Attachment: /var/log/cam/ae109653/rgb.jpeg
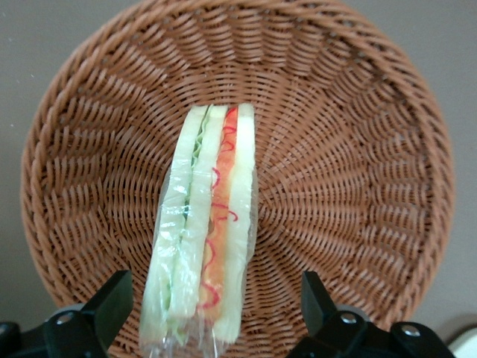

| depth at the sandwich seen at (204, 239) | 14.9 cm |
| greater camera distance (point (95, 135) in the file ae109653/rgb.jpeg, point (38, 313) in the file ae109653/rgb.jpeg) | point (38, 313) in the file ae109653/rgb.jpeg |
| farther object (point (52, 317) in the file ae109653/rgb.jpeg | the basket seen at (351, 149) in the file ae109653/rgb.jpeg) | the basket seen at (351, 149) in the file ae109653/rgb.jpeg |
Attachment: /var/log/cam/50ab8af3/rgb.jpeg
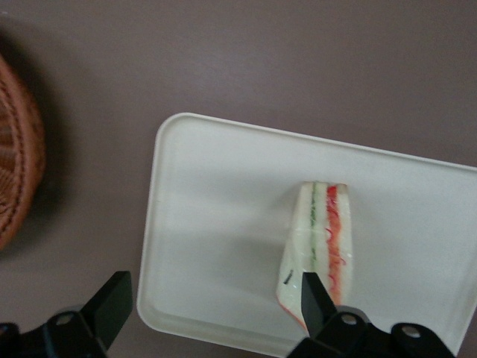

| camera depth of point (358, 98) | 29.2 cm |
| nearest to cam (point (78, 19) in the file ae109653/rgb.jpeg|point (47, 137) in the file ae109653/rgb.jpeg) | point (47, 137) in the file ae109653/rgb.jpeg |
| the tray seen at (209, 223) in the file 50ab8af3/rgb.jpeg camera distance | 32.9 cm |
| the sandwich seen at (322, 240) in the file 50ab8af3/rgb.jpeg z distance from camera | 26.9 cm |
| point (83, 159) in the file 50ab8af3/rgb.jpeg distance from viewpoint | 32.7 cm |
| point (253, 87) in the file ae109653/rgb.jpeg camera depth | 22.3 cm |
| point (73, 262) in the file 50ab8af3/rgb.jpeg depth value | 35.5 cm |
